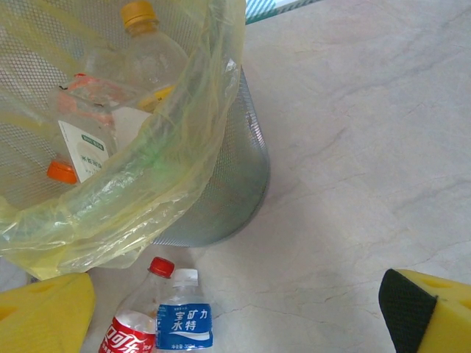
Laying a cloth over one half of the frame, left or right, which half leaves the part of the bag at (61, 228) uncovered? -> right
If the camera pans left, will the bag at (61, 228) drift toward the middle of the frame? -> yes
